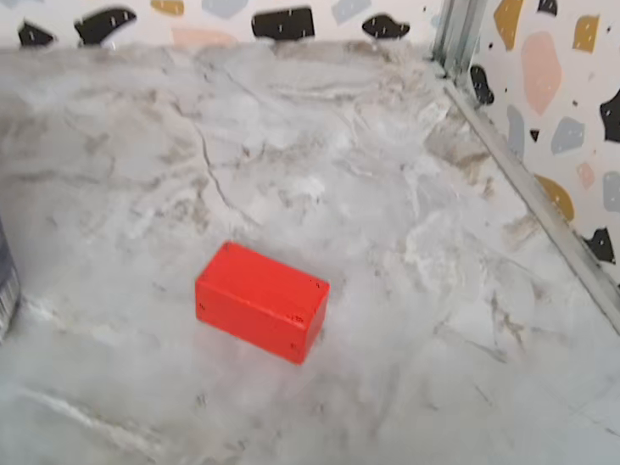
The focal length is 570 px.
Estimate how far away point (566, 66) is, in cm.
45.3
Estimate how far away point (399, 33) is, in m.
0.565
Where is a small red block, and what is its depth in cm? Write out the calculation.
Pixel: (262, 299)
Endpoints: (200, 275), (321, 327)
Span in the image = √((321 - 200)² + (327 - 275)²) = 132 px
Real span ≈ 6.2 cm
Depth = focal length × real span / span in the image = 570 × 6.2 / 132 = 26.8 cm
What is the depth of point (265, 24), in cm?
51.3
